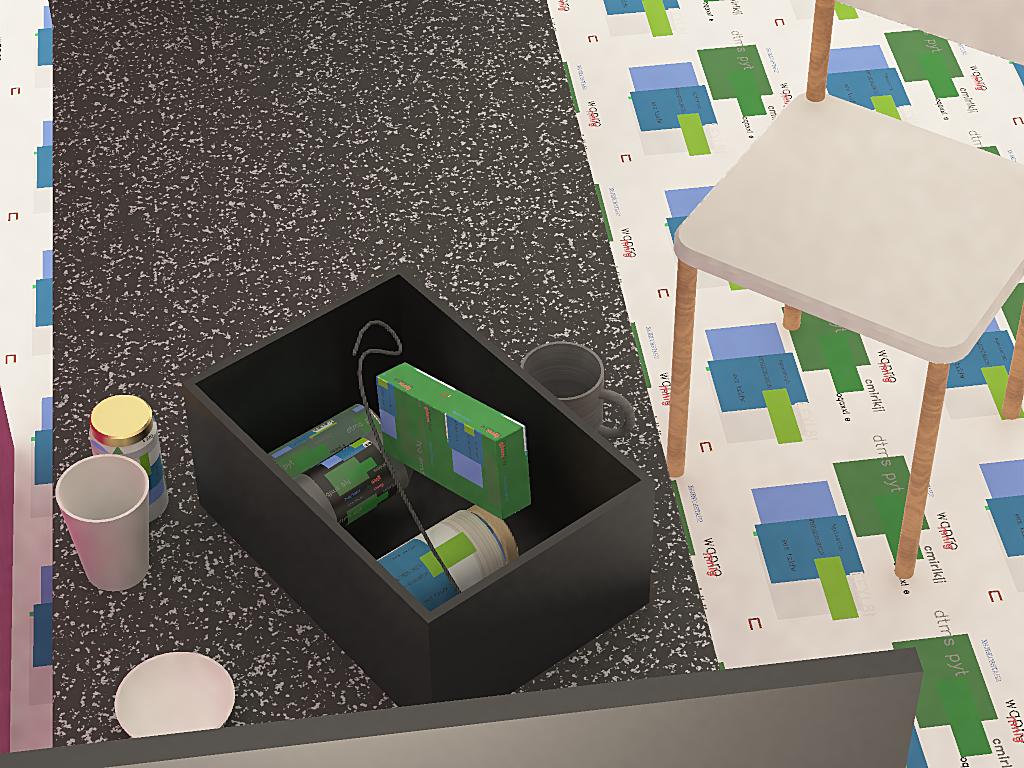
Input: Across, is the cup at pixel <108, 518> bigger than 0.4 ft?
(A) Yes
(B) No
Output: B
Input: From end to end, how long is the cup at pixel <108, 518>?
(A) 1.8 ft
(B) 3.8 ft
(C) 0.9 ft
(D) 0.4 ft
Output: D
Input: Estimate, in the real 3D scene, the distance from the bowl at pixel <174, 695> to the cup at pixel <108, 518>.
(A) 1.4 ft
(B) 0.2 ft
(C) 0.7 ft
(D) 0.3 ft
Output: C
